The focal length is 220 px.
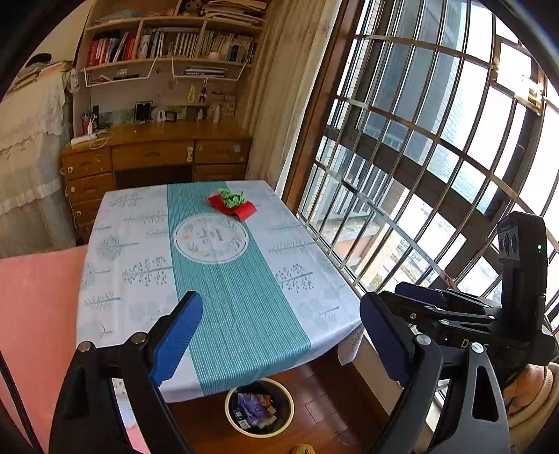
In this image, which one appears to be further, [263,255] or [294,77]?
[294,77]

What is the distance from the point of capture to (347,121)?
89.3cm

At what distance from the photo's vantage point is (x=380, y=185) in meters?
0.81

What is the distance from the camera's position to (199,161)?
3.693ft

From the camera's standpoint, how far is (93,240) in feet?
1.38

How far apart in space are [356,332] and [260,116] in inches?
41.13

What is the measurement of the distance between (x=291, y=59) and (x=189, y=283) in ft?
3.28

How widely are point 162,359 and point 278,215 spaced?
2.150 feet

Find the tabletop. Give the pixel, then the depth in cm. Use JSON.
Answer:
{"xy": [115, 251], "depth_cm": 42.2}

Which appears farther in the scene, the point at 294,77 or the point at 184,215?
the point at 294,77

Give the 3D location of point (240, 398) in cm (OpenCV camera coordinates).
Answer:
(-14.5, 61.8, 64.1)

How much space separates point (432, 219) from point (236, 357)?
73.5cm

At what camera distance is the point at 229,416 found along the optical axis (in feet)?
1.67

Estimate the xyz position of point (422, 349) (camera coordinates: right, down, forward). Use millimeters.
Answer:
(56, 44, 61)

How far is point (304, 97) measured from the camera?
811mm

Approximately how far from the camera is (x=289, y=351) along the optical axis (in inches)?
14.42

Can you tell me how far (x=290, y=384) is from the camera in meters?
0.84

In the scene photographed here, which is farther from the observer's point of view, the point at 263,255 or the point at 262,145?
the point at 262,145
